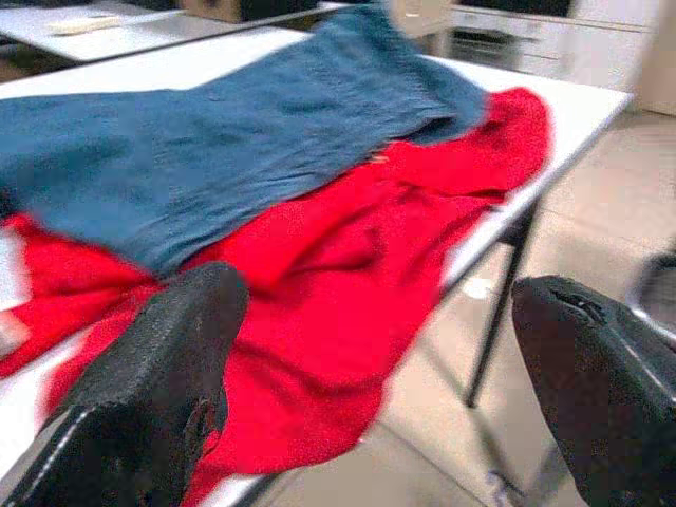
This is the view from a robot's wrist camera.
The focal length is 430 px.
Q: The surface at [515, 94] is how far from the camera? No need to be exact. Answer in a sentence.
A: The distance between the camera and the surface at [515, 94] comes out to 469 mm.
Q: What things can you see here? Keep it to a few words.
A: Red cloth, blue cloth, white tables, gripper fingers, tiled floor.
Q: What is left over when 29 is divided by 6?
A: Dividing 29 by 6 leaves a remainder of 5.
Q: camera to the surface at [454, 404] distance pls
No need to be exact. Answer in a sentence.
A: The z-distance from the camera to the surface at [454, 404] is 975 mm.
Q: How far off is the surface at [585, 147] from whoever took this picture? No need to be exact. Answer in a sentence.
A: The distance between the lens and the surface at [585, 147] is 456 mm.
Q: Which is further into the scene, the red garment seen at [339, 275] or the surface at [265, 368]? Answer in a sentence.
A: Of the red garment seen at [339, 275] and the surface at [265, 368], the more remote from the camera is the red garment seen at [339, 275].
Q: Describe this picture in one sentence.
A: A dark gripper is open near the edge of a white table where a blue piece of fabric lies partly over a crumpled red one.
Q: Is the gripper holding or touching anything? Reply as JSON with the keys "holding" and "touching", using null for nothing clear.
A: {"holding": null, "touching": null}
